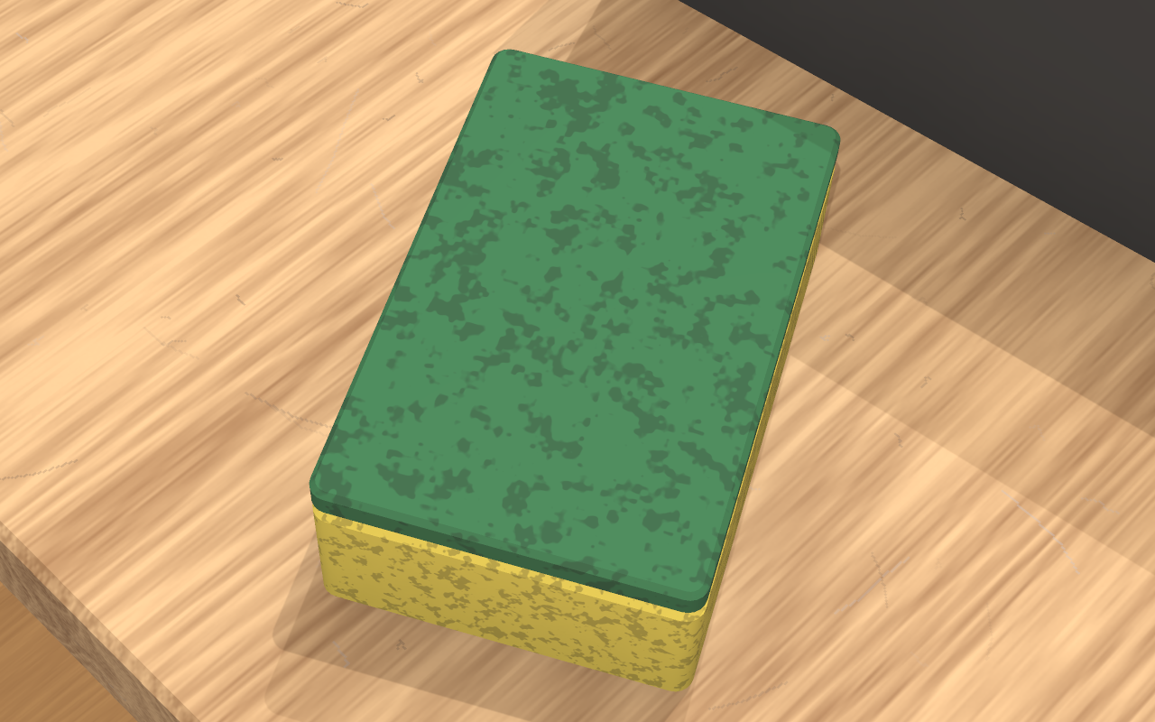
Need to know the nearer one: the surface at (571, 535) or the surface at (167, 298). Reply in plain English.
=> The surface at (571, 535) is nearer.
Can you tell how far the sponge at (577, 369) is from the camera? Roughly is fine. Reply in plain English.
=> The sponge at (577, 369) sits about 0.34 meters away.
I'm wondering how far the surface at (546, 469) is from the sponge at (577, 369). Roughly is fine. Reply in plain English.
=> Looks like 0.02 meters.
Determine whether the surface at (546, 469) is positioned at a distance of less than 0.7 meters from the camera. Reply YES or NO.
=> YES
